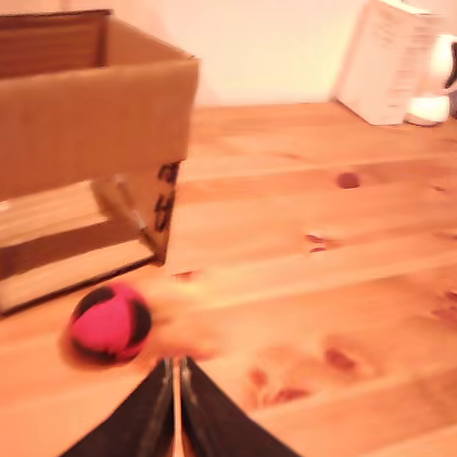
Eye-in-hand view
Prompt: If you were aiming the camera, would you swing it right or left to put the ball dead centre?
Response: left

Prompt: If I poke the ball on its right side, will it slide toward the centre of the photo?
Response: no

